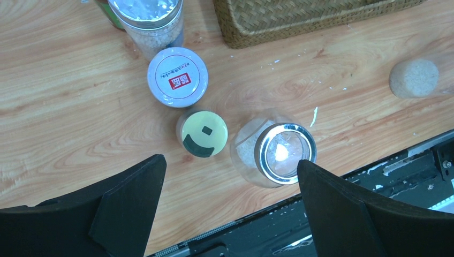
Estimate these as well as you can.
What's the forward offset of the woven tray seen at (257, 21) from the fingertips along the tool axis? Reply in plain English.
The remaining forward travel before the fingers are even with the woven tray is 26.3 centimeters.

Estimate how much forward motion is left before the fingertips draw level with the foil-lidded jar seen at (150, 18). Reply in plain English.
Only counting the approach direction, the foil-lidded jar seen at (150, 18) is forward of the fingertip plane by 9.5 centimeters.

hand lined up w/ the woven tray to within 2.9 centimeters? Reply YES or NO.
NO

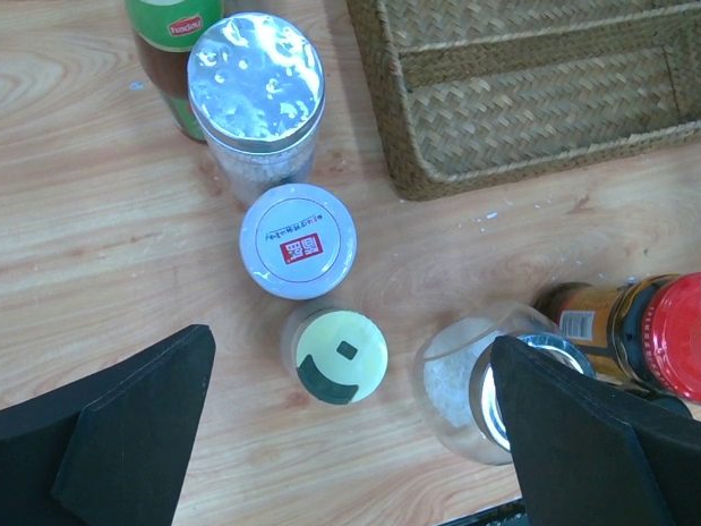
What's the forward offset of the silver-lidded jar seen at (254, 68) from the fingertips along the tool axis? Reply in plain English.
The remaining forward travel before the fingers are even with the silver-lidded jar seen at (254, 68) is 11.1 centimeters.

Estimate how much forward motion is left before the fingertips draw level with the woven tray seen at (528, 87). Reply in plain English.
Only counting the approach direction, the woven tray is forward of the fingertip plane by 27.8 centimeters.

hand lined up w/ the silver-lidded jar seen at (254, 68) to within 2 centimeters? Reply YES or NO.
NO

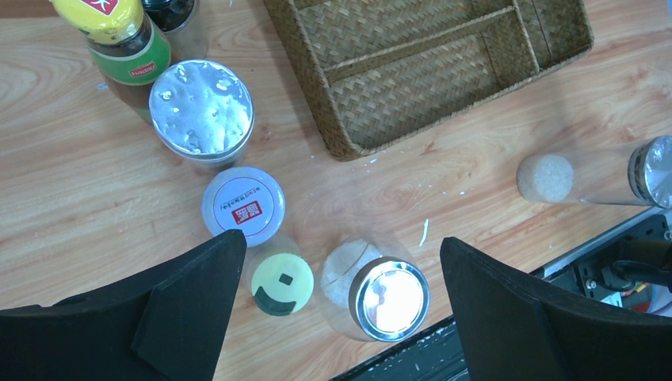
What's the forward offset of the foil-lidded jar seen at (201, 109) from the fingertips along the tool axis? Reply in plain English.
The remaining forward travel before the fingers are even with the foil-lidded jar seen at (201, 109) is 7.9 centimeters.

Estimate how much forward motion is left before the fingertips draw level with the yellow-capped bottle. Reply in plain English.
Only counting the approach direction, the yellow-capped bottle is forward of the fingertip plane by 8.5 centimeters.

